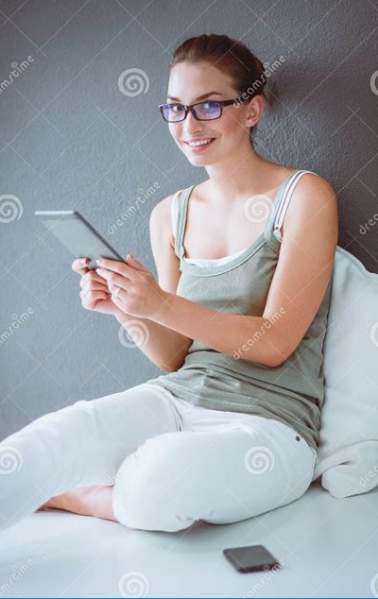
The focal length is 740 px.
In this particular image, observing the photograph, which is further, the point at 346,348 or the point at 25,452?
the point at 346,348

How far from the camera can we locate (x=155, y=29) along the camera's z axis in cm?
209

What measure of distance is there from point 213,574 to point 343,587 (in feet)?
0.73

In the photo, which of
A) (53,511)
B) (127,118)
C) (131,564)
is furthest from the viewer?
(127,118)

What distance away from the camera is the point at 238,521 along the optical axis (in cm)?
155

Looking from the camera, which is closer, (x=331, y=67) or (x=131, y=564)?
(x=131, y=564)

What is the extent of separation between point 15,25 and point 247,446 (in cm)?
145

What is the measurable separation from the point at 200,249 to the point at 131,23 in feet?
2.41

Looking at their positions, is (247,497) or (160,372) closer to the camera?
(247,497)

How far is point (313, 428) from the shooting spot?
1.74m

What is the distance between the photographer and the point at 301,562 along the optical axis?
52.7 inches

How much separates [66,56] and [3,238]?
0.58 metres

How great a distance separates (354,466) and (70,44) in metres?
1.42

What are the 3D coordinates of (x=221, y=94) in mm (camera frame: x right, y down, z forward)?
(77, -485, 1740)

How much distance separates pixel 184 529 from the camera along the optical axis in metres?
1.51

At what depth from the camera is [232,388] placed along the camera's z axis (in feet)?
5.54

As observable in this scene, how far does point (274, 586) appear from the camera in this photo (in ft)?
4.13

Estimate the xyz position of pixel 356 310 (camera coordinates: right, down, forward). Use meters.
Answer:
(0.41, 0.03, 1.80)

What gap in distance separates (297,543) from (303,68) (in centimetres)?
121

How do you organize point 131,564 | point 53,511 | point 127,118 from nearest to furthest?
1. point 131,564
2. point 53,511
3. point 127,118

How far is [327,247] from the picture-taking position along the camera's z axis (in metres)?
1.68

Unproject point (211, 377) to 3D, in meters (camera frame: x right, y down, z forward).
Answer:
(0.05, 0.18, 1.73)

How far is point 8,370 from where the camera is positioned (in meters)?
2.31
